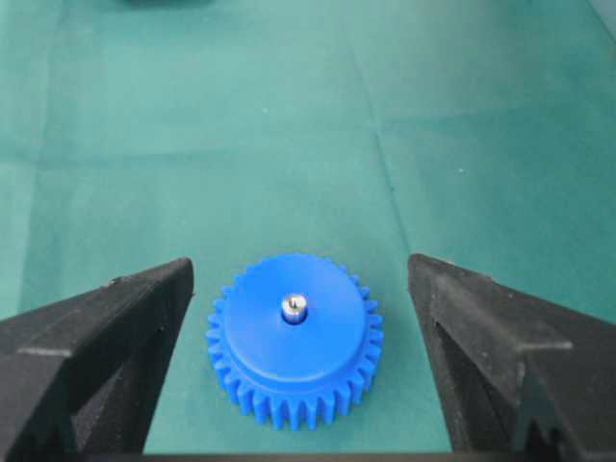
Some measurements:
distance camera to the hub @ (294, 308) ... 11.4 inches
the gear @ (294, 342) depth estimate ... 11.2 inches
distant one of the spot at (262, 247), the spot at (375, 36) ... the spot at (375, 36)
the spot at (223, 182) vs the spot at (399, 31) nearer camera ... the spot at (223, 182)
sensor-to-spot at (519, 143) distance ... 16.2 inches
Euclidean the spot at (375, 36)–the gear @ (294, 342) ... 11.1 inches
